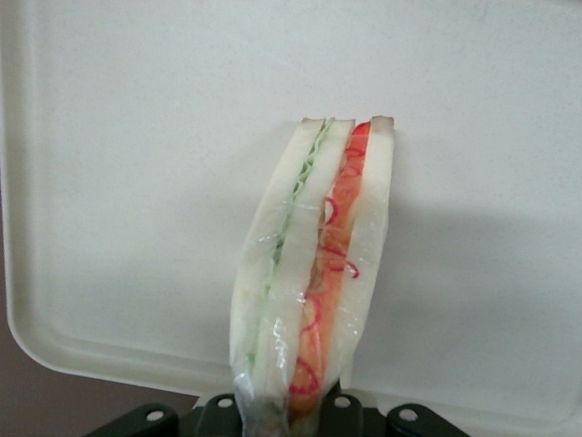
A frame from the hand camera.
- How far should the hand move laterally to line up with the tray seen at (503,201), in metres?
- That's 0.113 metres to the right.
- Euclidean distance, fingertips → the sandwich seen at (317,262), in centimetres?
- It's 6.1 centimetres.
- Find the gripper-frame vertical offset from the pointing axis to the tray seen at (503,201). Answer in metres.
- You'd move 0.067 metres up.
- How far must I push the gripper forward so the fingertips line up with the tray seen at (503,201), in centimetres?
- Close to 6.7 centimetres.
